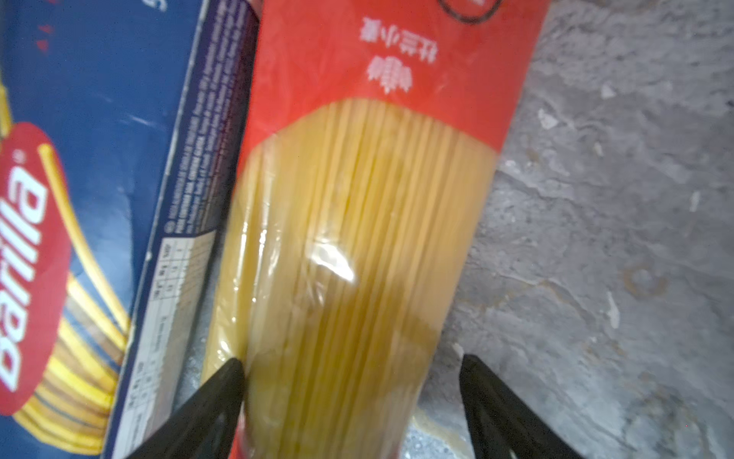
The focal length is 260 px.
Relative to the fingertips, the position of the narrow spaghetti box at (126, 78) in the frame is higher.
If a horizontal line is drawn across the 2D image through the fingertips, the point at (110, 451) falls below it.
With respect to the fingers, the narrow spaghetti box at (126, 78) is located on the left.
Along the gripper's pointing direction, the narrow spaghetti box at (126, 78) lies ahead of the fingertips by 1.2 cm.
